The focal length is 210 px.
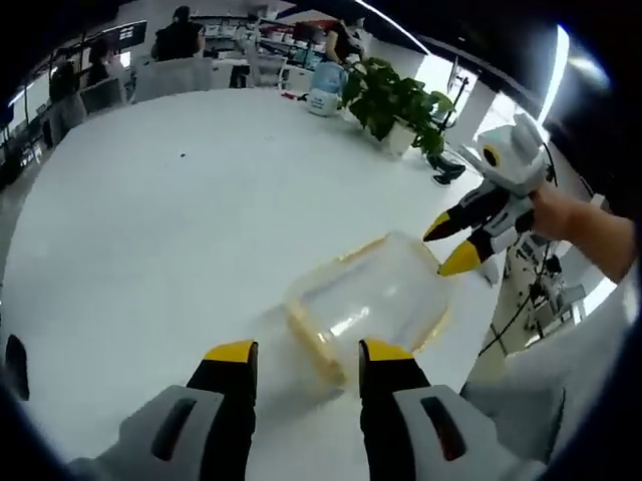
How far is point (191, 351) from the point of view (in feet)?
0.51

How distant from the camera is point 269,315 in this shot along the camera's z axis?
0.20 metres

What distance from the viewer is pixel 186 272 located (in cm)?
20.2

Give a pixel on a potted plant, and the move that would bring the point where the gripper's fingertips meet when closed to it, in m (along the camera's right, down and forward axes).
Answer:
(399, 103), offset (0.229, -0.434, 0.337)

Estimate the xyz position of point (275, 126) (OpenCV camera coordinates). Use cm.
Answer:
(-11.1, -30.8, 49.7)

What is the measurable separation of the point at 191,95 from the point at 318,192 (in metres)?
0.74

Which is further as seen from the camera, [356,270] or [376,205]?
[376,205]

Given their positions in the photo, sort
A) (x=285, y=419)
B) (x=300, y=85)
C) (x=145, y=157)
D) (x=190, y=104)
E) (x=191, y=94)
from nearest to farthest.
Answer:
(x=285, y=419), (x=145, y=157), (x=190, y=104), (x=191, y=94), (x=300, y=85)

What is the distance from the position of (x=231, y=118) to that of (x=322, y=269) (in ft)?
1.61

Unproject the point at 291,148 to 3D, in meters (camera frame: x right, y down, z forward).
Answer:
(-0.057, -0.208, 0.436)

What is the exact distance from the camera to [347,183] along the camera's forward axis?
0.41 meters

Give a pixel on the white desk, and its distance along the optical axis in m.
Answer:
(171, 220), 0.234 m

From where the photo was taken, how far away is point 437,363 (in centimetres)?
21.9

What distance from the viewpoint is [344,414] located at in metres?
0.16

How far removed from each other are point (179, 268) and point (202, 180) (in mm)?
162

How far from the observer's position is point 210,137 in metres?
0.39

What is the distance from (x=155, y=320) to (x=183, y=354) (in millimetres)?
46

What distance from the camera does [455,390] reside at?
7.74 inches

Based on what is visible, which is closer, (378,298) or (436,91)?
(378,298)
